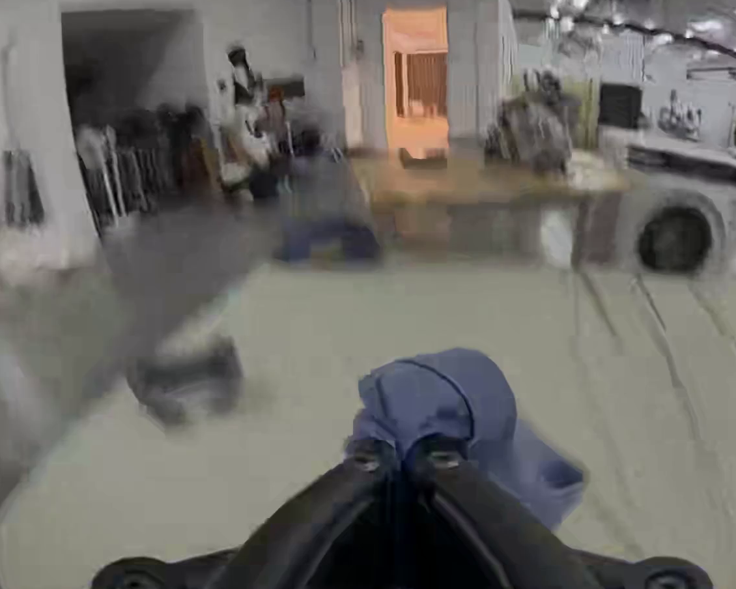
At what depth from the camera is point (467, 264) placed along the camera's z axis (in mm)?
906

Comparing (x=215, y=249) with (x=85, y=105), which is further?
(x=85, y=105)

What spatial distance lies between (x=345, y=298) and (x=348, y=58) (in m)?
5.891

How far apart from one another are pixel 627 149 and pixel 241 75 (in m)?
3.306

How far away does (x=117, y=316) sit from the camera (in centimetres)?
211.7

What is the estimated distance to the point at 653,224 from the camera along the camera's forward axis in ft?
3.803

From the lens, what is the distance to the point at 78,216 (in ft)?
9.167

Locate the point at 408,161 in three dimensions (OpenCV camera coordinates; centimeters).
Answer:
(13.7, -46.7, 123.9)

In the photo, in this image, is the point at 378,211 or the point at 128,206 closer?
the point at 378,211

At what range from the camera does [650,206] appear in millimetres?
1115

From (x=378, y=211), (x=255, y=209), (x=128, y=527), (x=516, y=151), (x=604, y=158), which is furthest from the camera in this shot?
(x=255, y=209)

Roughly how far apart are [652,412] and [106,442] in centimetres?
84.6

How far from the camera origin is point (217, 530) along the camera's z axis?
36.6 cm

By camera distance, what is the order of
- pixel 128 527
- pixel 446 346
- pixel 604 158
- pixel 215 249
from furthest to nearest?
pixel 215 249 > pixel 604 158 > pixel 446 346 > pixel 128 527

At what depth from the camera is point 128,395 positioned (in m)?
0.541

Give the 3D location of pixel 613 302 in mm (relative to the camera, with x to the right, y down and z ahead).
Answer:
(548, 25, 710)

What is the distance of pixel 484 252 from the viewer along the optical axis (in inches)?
38.24

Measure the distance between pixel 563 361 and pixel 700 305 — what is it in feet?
1.570

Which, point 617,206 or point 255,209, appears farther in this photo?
point 255,209

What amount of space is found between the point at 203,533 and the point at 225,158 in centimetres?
475.3

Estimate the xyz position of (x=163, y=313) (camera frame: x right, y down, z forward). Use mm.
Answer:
(-1295, 129, 2138)

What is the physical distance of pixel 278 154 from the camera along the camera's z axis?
357.9 cm

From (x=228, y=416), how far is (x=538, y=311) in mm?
610
